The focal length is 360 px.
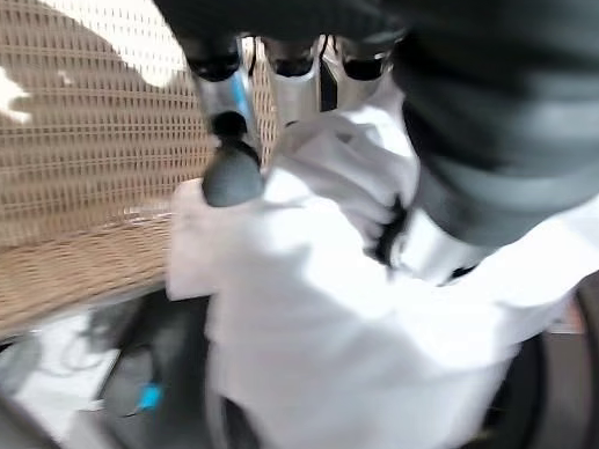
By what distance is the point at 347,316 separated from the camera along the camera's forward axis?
121mm

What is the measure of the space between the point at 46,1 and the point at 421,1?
0.341 m

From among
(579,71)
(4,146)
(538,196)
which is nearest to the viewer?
(579,71)

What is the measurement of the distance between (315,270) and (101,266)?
0.900 ft

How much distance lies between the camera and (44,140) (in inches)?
12.41

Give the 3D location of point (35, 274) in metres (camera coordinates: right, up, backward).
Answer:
(-0.216, -0.042, -0.302)

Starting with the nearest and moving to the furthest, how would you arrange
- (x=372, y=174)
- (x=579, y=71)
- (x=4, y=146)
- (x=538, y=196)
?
1. (x=579, y=71)
2. (x=538, y=196)
3. (x=372, y=174)
4. (x=4, y=146)

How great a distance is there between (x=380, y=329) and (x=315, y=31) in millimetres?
91

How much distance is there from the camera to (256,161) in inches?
4.88

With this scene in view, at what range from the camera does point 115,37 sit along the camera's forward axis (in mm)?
323

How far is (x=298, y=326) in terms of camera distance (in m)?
0.125

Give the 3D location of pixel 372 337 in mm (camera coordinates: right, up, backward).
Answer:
(25, -39, -121)

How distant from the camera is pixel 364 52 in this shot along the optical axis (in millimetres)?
133

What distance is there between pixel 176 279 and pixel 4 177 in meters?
0.236

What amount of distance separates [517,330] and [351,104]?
107mm

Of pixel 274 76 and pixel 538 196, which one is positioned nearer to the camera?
pixel 538 196

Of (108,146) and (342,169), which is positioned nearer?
(342,169)

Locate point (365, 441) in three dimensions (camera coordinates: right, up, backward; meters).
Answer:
(0.024, -0.078, -0.125)

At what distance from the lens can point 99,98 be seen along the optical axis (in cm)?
33.1

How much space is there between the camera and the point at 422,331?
0.122 metres

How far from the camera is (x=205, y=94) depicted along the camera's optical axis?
121 mm

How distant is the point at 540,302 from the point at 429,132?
0.101 meters

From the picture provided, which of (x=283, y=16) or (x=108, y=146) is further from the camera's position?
(x=108, y=146)
